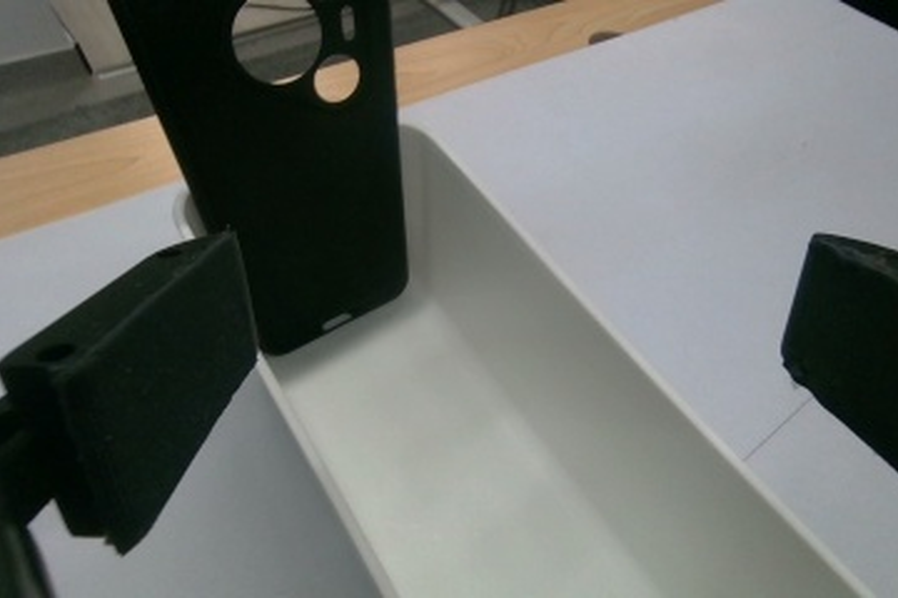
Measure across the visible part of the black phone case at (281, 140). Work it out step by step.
Actual size ≈ 7.6 cm
Edges: (187, 181), (392, 94)
Apparent size = √((392 - 187)² + (181 - 94)²) = 223 px
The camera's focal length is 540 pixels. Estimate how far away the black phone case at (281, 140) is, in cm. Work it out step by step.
Distance from the camera = focal length × actual size / apparent size = 540 × 7.6 / 223 = 18.4 cm
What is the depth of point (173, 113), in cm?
15.6
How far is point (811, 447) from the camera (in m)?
0.25
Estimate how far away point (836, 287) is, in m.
0.08
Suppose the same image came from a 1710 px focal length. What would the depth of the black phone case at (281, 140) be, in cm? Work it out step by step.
Distance from the camera = focal length × actual size / apparent size = 1710 × 7.6 / 223 = 58.3 cm
